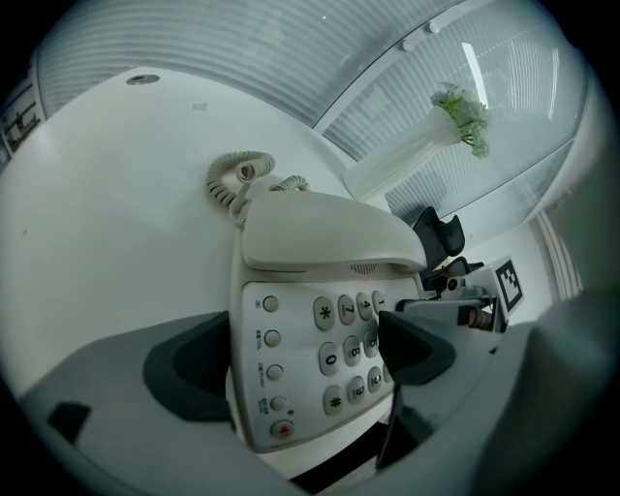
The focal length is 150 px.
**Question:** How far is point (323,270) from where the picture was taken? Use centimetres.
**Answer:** about 10.4 centimetres

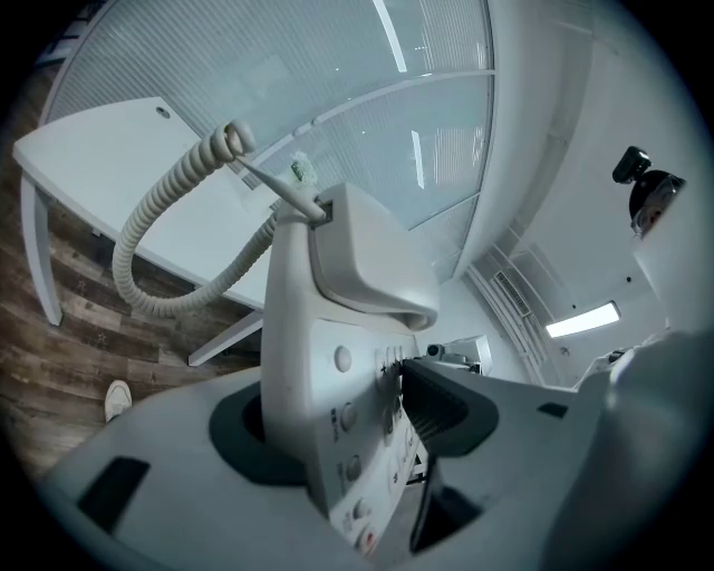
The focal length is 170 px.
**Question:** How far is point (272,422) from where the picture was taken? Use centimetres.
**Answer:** about 3.7 centimetres

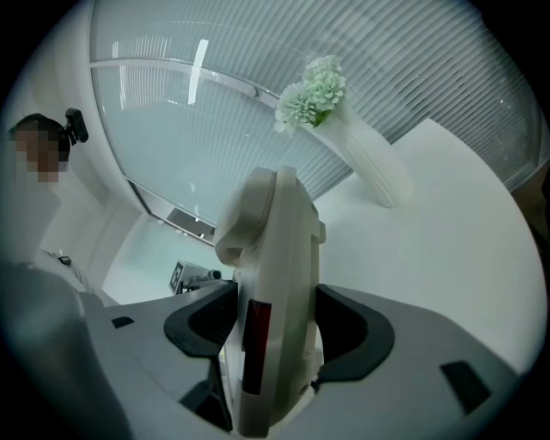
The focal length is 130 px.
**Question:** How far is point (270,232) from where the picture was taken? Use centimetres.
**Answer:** about 7.9 centimetres

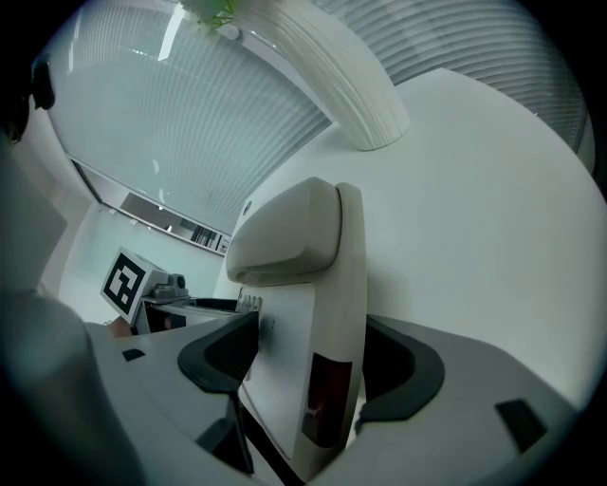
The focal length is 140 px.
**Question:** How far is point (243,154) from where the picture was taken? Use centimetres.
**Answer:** about 42.8 centimetres

